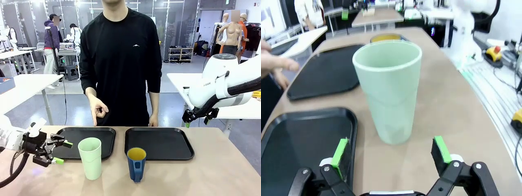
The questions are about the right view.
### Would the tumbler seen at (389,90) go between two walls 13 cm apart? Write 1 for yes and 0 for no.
1

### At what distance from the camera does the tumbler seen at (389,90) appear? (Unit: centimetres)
16.6 cm.

